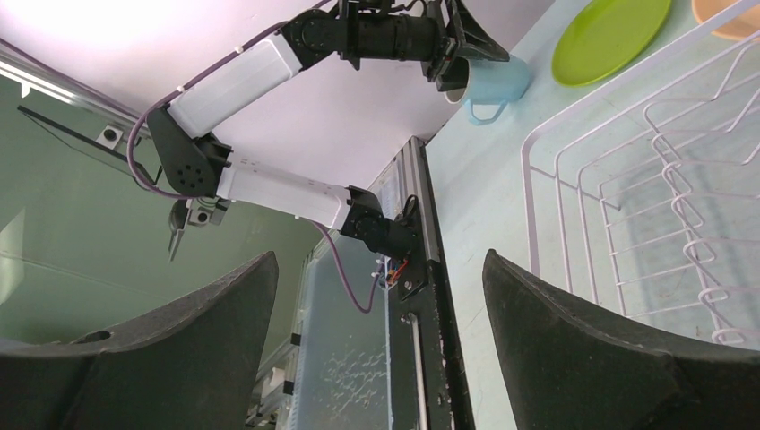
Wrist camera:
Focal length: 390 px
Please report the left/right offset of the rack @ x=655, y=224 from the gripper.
24.9 cm right
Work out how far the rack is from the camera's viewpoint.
Roughly 34.7 cm
